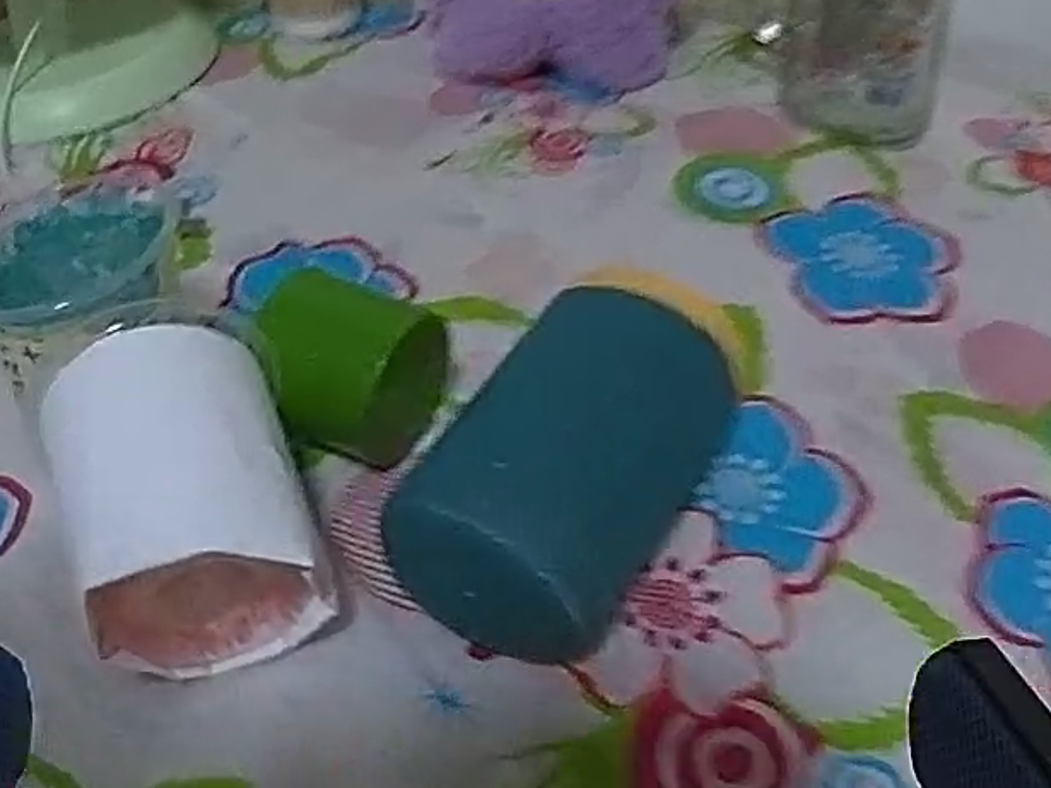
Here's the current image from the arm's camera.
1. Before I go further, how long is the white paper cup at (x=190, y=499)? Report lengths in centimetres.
9.7 centimetres
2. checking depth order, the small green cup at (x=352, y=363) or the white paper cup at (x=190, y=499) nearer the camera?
the white paper cup
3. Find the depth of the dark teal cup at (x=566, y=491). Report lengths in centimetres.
25.3 centimetres
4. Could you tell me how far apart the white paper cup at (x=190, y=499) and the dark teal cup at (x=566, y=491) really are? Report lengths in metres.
0.089 metres
